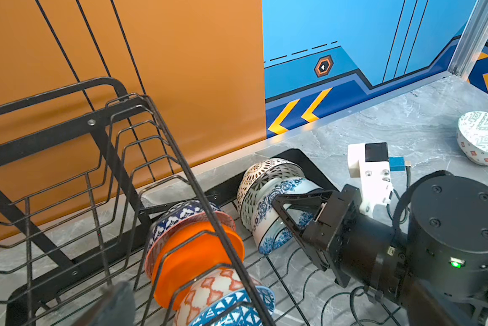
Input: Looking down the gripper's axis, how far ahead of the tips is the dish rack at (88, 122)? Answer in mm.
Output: 178 mm
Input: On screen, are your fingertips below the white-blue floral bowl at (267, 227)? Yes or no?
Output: yes
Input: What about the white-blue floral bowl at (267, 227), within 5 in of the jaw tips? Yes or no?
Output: no
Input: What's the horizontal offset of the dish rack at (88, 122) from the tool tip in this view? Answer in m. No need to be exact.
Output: 0.17 m left
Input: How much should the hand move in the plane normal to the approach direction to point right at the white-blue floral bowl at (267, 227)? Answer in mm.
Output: 4 mm left; 160 mm down
